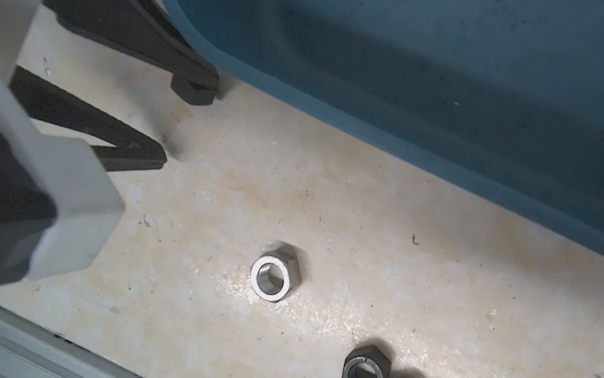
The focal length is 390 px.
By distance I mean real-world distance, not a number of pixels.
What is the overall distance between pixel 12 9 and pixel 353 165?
0.13m

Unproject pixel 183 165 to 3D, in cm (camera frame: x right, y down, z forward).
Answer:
(-6.6, -1.0, 25.2)

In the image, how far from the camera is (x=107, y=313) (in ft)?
0.93

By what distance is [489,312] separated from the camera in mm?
176

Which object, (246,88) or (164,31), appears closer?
(164,31)

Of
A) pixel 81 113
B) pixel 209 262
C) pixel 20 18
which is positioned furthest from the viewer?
pixel 209 262

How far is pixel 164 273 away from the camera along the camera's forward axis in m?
0.26

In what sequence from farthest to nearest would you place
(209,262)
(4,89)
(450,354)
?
(209,262) → (450,354) → (4,89)

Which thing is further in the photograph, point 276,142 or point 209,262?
point 209,262

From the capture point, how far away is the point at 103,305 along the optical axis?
0.935 ft

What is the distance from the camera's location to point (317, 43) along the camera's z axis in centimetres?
21.1

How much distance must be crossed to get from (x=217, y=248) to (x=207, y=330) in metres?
0.05

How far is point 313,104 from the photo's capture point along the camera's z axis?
0.14m

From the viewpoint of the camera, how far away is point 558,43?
16.4 centimetres

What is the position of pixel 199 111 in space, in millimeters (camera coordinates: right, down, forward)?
(-54, -38, 246)

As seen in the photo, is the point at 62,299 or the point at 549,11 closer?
the point at 549,11

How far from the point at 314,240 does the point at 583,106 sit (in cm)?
14.3

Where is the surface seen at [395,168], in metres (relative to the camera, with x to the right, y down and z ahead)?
(0.048, -0.009, 0.196)

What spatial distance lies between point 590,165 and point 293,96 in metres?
0.13

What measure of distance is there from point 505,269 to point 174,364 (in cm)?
21.4

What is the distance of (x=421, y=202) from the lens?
191mm

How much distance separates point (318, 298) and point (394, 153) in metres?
0.11

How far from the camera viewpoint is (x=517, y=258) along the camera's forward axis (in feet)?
0.56
